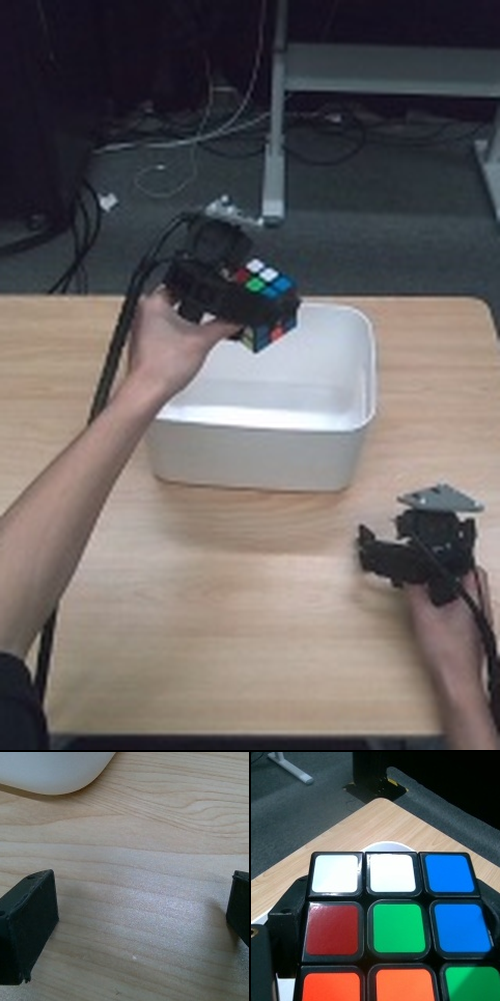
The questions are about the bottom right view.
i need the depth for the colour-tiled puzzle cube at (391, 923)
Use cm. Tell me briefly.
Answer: Estimated at 7.6 cm.
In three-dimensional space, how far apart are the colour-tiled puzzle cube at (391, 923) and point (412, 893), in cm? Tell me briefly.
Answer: 1.4 cm or so.
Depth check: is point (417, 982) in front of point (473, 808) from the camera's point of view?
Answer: yes
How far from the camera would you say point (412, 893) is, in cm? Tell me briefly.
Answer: About 8.3 cm from the camera.
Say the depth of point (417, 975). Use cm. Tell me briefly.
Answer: It's roughly 6.6 cm from the lens.
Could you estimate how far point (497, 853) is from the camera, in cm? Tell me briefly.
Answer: The depth is 133.8 cm.
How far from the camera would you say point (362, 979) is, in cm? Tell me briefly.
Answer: I'd say 6.6 cm.
